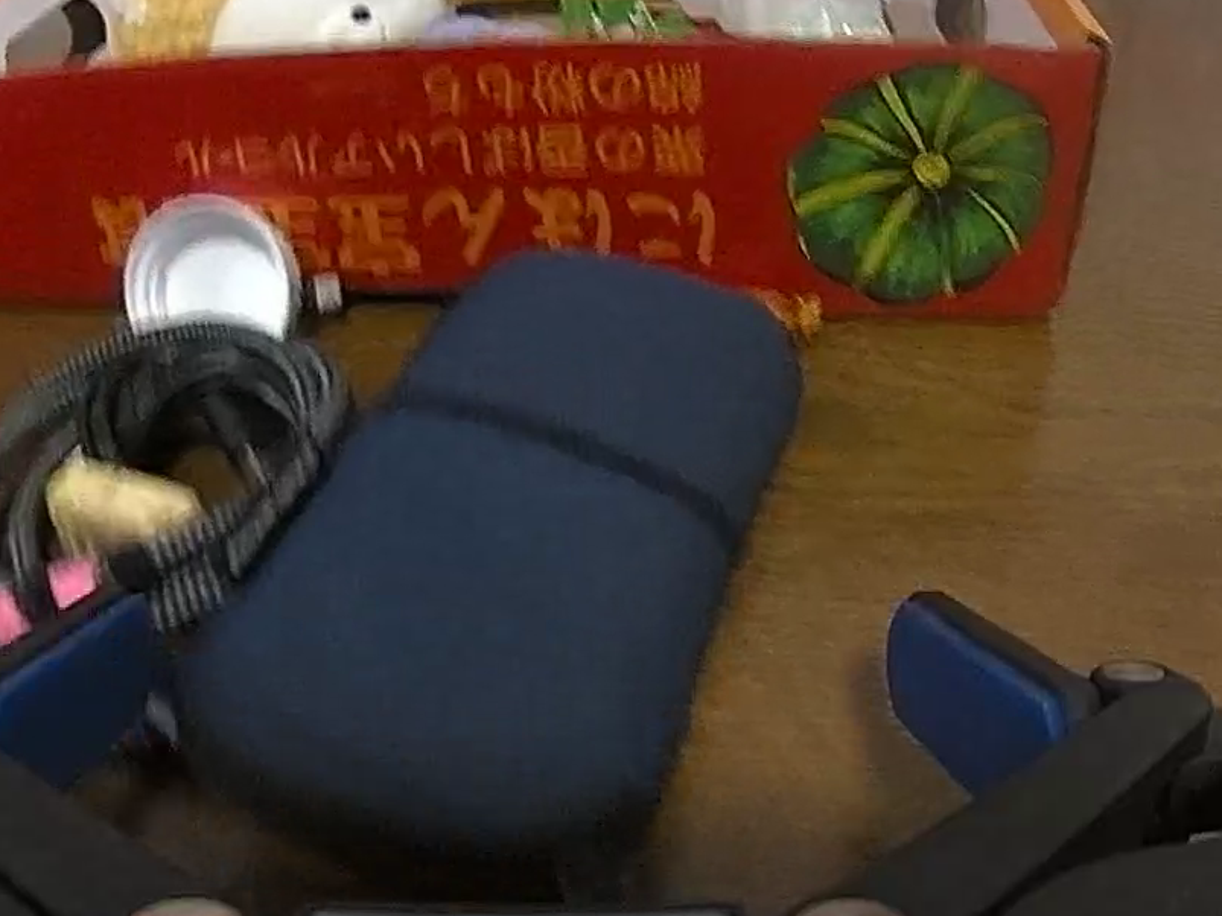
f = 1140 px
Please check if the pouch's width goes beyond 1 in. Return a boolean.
True

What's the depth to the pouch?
6.7 in.

